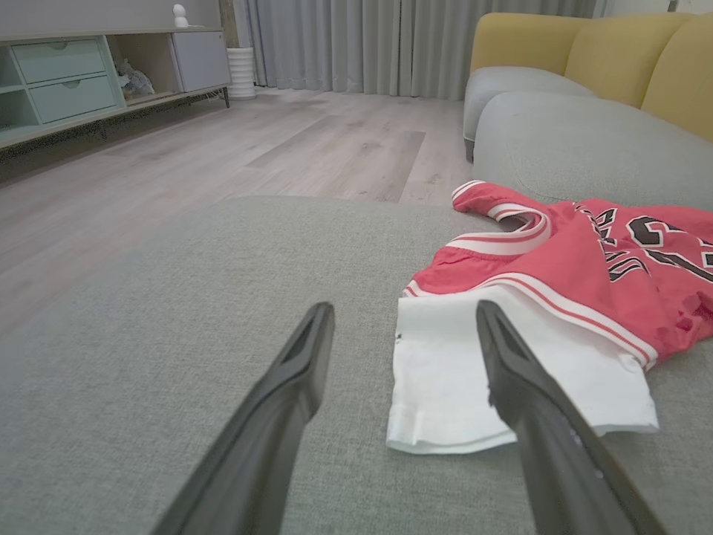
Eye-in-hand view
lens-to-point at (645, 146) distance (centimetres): 63
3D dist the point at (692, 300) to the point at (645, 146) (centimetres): 60
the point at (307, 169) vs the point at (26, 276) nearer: point at (26, 276)
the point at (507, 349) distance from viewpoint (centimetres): 8
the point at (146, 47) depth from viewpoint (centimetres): 219
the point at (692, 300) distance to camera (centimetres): 20
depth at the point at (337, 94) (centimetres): 326
